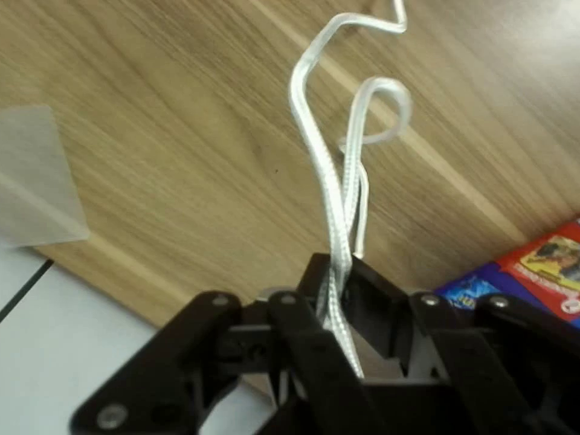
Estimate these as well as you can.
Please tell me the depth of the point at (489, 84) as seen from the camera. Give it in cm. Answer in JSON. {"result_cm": 39.9}
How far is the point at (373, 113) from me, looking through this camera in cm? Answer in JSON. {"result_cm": 40.4}
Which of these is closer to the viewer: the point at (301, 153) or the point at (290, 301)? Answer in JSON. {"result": "point at (290, 301)"}
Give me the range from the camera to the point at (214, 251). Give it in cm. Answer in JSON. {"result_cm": 45.7}
